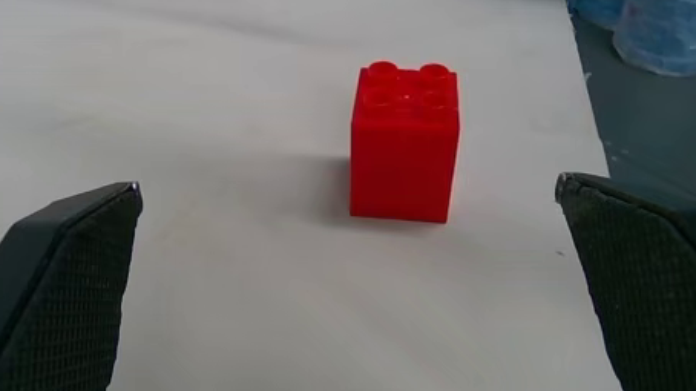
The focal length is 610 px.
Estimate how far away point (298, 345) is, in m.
0.17
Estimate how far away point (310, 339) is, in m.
0.17
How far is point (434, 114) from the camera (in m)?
0.19
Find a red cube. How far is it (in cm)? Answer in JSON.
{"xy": [408, 109], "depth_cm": 18.9}
